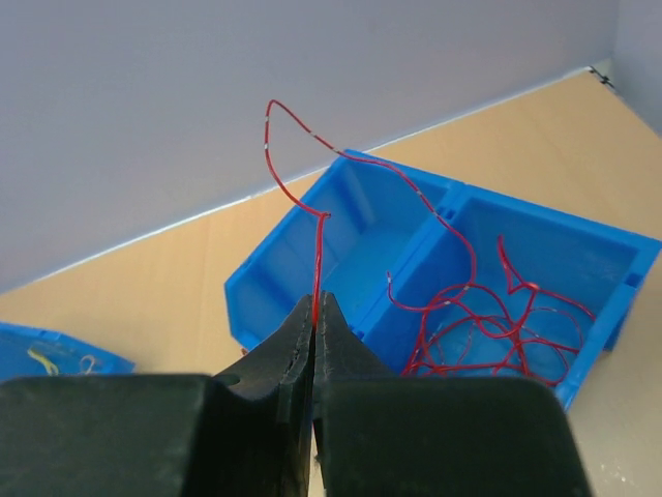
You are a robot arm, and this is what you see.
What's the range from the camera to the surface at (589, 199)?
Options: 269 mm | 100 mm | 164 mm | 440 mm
440 mm
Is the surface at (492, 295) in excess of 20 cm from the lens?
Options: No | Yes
Yes
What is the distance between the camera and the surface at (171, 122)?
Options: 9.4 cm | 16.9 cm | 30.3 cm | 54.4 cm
54.4 cm
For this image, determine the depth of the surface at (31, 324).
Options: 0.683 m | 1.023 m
0.683 m
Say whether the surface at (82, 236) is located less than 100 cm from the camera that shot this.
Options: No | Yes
Yes
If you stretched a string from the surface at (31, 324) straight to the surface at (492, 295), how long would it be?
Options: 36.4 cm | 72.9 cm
72.9 cm
